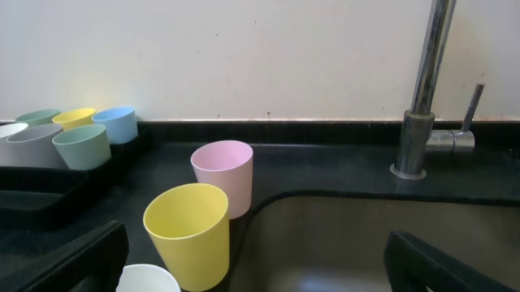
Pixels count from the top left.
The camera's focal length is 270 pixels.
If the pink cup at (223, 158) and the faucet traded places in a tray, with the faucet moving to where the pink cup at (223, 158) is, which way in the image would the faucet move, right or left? left
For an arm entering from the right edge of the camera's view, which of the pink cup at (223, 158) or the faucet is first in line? the faucet
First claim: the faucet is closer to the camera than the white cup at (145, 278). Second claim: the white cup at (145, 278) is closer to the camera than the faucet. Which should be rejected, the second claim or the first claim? the first claim
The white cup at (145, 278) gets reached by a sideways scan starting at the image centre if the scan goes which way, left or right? left
